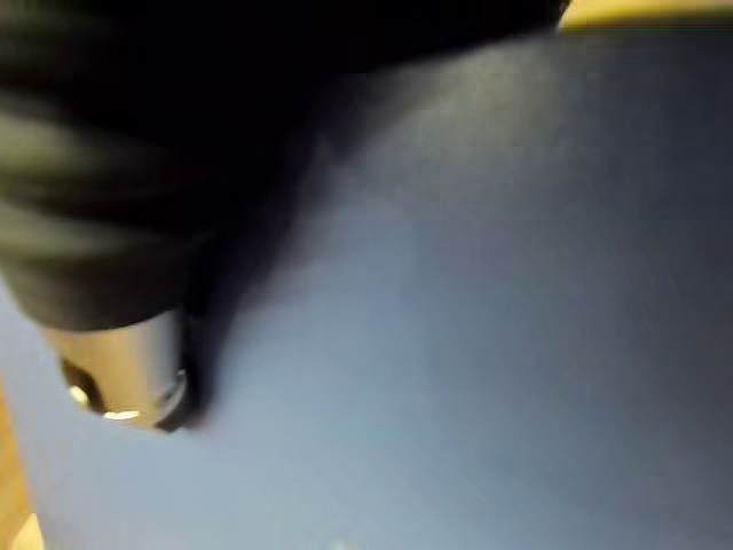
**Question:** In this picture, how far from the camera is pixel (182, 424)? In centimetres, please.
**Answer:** Close to 14.9 centimetres.

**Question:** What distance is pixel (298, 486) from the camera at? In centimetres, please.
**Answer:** Estimated at 14.9 centimetres.

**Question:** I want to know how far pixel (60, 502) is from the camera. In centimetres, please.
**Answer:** About 18.3 centimetres.

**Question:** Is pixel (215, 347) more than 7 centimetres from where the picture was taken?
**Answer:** yep

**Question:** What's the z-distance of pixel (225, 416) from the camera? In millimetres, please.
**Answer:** It's about 148 millimetres away.

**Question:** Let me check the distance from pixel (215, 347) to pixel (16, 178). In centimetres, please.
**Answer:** They're about 8.1 centimetres apart.

